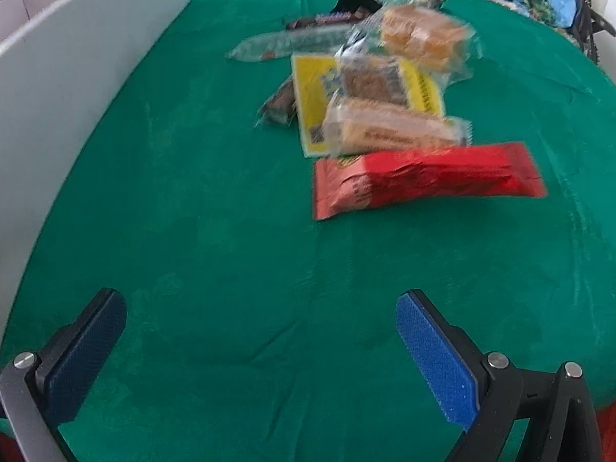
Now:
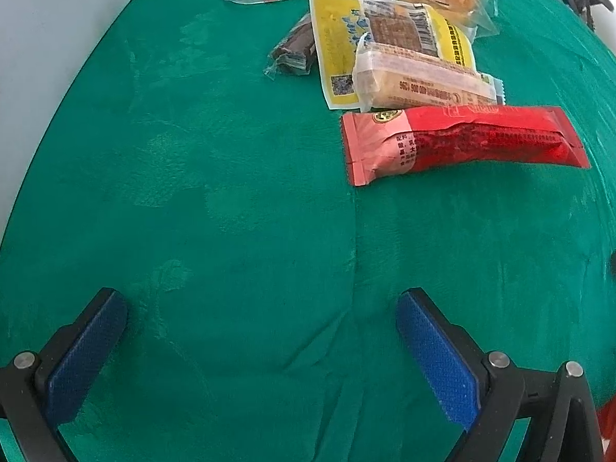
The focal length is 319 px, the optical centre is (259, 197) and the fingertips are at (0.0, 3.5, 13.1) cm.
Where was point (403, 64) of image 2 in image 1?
[368, 116]
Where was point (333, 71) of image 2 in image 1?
[311, 123]
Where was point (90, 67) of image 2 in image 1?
[112, 112]
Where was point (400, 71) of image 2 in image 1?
[364, 122]
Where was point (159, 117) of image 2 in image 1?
[165, 159]
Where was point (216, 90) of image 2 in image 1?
[213, 139]
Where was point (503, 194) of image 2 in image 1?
[460, 224]
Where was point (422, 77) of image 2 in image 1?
[385, 126]
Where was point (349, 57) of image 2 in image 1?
[324, 110]
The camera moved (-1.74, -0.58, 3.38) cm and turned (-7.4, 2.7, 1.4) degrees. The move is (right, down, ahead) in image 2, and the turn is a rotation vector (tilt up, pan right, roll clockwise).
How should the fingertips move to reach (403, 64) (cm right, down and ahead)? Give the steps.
In image 1: (368, 116)
Lens distortion: too large to triangulate
Depth ≈ 13.9 cm
Right of the camera ≈ 7.3 cm
Down from the camera ≈ -6.7 cm
From the fingertips = (right, down, depth) − fingertips = (7.3, -6.7, 13.9) − (0.0, 3.5, 13.1) = (7.3, -10.2, 0.8) cm
Is that point where the fingertips would close? no
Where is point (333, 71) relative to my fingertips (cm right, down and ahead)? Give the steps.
In image 1: (311, 123)
Lens distortion: too large to triangulate
Depth ≈ 15.7 cm
Right of the camera ≈ 3.9 cm
Down from the camera ≈ -6.7 cm
From the fingertips = (right, down, depth) − fingertips = (3.9, -6.7, 15.7) − (0.0, 3.5, 13.1) = (3.9, -10.2, 2.6) cm
Is that point where the fingertips would close? no
